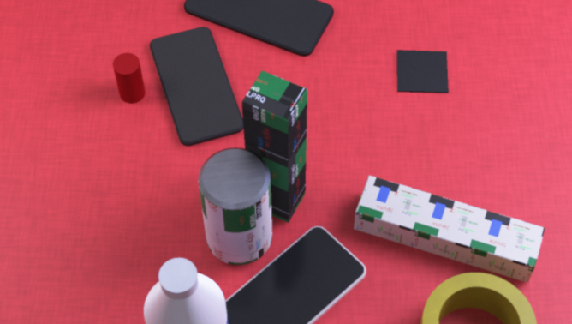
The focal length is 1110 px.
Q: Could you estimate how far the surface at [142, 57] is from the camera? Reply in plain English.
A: The depth of the surface at [142, 57] is 1.24 metres.
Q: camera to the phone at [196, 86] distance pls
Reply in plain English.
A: The photo places the phone at [196, 86] at a depth of 1.21 metres.
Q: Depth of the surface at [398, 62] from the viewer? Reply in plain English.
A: By my estimate, the surface at [398, 62] is 1.23 metres from the camera.
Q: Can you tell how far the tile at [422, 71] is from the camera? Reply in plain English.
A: In this image, the depth of the tile at [422, 71] is roughly 1.22 metres.
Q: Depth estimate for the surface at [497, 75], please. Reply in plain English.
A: The surface at [497, 75] sits 1.22 metres from the camera.
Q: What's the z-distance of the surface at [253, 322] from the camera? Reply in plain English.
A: By my estimate, the surface at [253, 322] is 1.06 metres from the camera.
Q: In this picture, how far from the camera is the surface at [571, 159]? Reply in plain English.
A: The camera is separated from the surface at [571, 159] by 1.16 metres.
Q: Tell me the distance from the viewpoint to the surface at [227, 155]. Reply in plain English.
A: The distance between the lens and the surface at [227, 155] is 1.03 metres.
